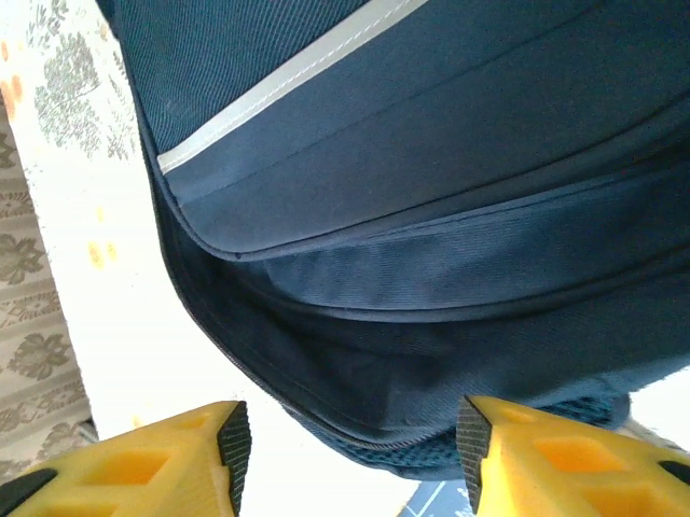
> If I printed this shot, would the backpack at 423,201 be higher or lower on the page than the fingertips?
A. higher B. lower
A
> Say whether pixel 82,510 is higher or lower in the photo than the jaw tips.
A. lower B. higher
A
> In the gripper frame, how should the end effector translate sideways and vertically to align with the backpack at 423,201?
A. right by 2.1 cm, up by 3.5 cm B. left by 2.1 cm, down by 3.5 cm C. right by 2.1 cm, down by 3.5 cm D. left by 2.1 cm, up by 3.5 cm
A
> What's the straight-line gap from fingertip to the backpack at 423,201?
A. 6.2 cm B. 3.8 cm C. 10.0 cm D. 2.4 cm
A
